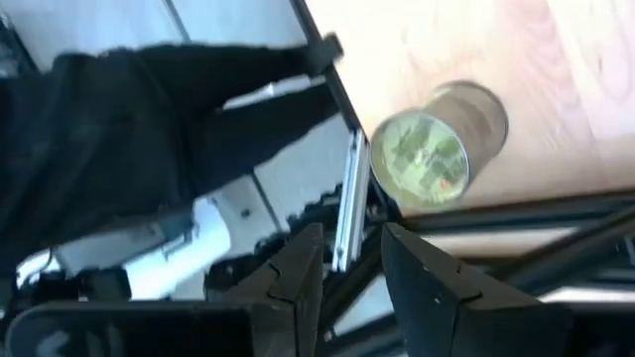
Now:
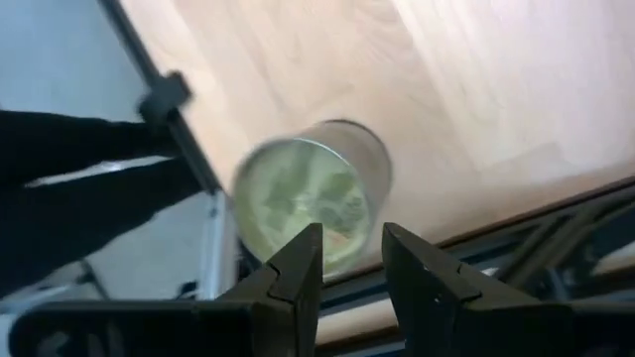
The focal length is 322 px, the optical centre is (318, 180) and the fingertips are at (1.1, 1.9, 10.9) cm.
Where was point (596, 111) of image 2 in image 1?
out of view
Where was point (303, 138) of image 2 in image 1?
[425, 113]
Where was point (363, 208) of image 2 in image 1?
[465, 167]
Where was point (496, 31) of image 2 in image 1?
out of view
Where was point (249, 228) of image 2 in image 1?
[380, 167]
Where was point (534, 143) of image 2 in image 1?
out of view
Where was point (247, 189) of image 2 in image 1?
[381, 140]
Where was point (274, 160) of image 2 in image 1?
[402, 123]
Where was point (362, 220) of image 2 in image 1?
[464, 174]
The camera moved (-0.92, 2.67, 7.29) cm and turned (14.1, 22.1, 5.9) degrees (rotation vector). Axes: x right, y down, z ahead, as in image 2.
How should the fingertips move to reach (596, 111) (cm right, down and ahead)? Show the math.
Same point in image 1: out of view, so can't triangulate
Estimated depth: about 18.4 cm
Right of the camera: about 16.1 cm
Down from the camera: about -4.0 cm
Offset = (right, down, depth) - fingertips = (16.1, -4.0, 18.4) - (1.1, 1.9, 10.9) = (15.0, -5.9, 7.5) cm
Between the fingers? no
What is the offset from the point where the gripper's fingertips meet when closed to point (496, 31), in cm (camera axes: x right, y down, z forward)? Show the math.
Same point in image 1: out of view, so can't triangulate
Estimated depth: about 19.0 cm
Right of the camera: about 10.6 cm
Down from the camera: about -9.0 cm
Offset = (right, down, depth) - fingertips = (10.6, -9.0, 19.0) - (1.1, 1.9, 10.9) = (9.5, -10.9, 8.1) cm
Between the fingers? no
